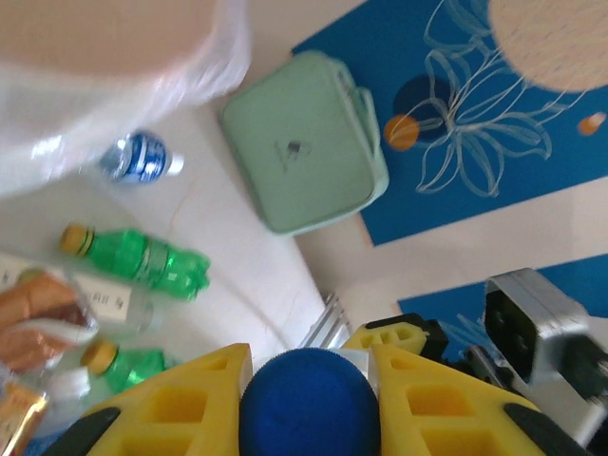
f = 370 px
**Question:** Measure the point at [351, 87] to the point at [166, 140], straight line. I need it in cm.
**Answer:** 29.1

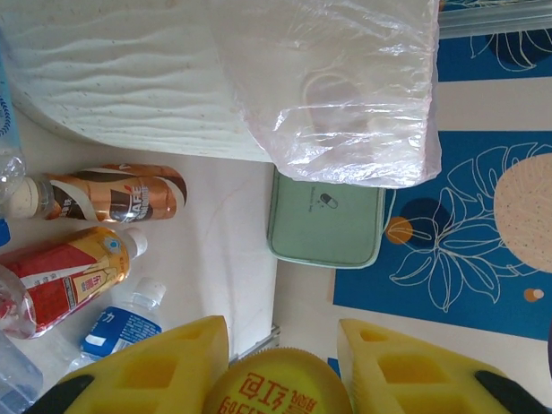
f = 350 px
**Question:** Measure the point at [175, 35] to the point at [123, 317], straight line. I need it in cm.
**Answer:** 27.3

